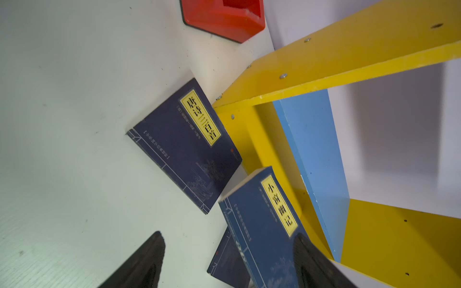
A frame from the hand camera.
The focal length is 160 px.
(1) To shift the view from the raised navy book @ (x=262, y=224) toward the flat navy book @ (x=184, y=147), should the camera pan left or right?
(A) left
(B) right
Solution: A
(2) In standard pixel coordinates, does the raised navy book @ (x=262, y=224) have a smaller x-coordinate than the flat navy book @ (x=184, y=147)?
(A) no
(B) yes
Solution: A
